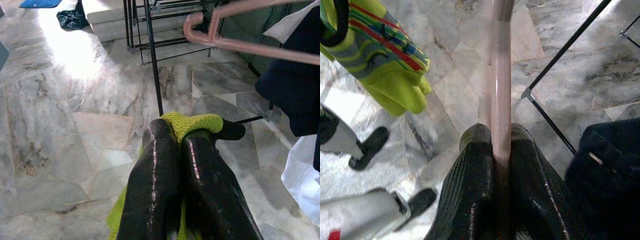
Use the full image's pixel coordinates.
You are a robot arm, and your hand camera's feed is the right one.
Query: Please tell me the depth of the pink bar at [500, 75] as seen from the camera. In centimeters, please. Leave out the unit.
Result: 7.0
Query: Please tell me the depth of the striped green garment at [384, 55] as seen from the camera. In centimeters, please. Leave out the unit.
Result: 32.5
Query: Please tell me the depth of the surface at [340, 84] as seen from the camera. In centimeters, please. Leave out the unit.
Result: 83.3
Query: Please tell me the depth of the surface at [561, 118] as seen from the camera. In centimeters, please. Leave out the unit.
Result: 78.7
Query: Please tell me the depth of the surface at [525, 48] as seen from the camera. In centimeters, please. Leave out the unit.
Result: 89.6
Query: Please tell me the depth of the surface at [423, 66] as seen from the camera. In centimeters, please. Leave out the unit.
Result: 37.8
